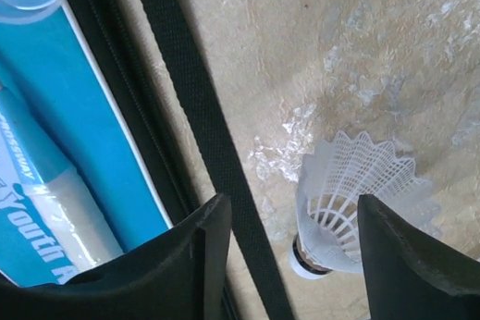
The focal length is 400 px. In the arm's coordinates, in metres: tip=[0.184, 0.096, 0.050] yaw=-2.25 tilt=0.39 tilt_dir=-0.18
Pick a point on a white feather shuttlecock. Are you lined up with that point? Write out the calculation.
White feather shuttlecock: at (352, 167)
Spot straight below the gripper: (314, 142)
Gap right in the picture ≈ 0.019 m
Gap up in the picture ≈ -0.008 m
Picture right, in the arm's axes = (cos(yaw), sin(yaw)) = (cos(-2.25), sin(-2.25)) = (-0.628, -0.778)
Picture up, in the arm's axes = (-sin(yaw), cos(yaw)) = (0.778, -0.628)
Move = gap right × picture right + gap up × picture up = 0.019 × (-0.628, -0.778) + (-0.008) × (0.778, -0.628) = (-0.018, -0.010) m
Goal = tip + move = (0.184, 0.096) + (-0.018, -0.010) = (0.166, 0.086) m
Length of the move = √((-0.018)² + (-0.010)²) = 0.021 m
Lined up (within 0.02 m)? 0.021 ≥ 0.02, so no
